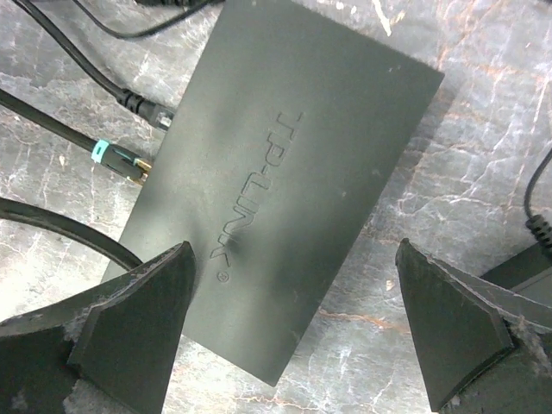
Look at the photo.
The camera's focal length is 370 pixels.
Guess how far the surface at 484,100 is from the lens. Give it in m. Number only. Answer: 0.169
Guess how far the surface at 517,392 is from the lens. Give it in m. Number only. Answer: 0.066
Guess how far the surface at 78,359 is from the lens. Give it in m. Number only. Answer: 0.073
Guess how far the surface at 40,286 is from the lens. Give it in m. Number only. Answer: 0.226
